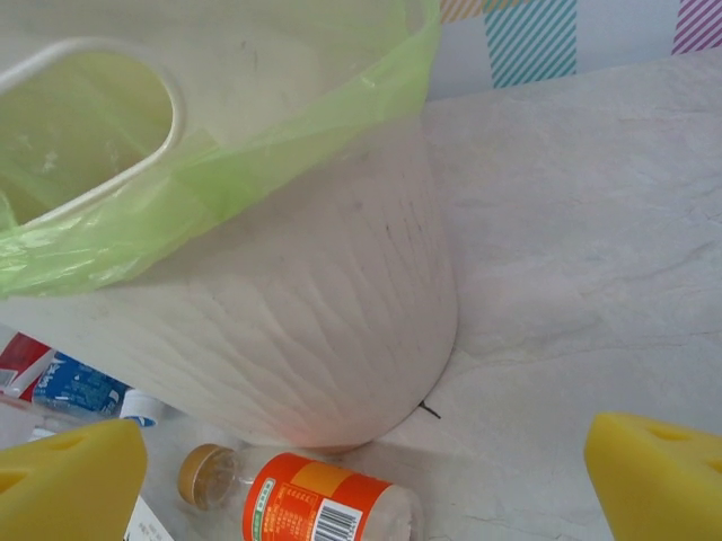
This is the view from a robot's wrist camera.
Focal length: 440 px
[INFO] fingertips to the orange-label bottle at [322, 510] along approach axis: 8.0 cm
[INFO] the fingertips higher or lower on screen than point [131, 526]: higher
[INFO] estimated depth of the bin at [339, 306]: 19.3 cm
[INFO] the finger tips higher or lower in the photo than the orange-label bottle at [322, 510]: higher
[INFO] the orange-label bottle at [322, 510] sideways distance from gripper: 1.9 cm left
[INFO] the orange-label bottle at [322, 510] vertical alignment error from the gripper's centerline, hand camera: 13.6 cm down
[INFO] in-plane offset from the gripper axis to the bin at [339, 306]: 0.9 cm left, 2.6 cm down
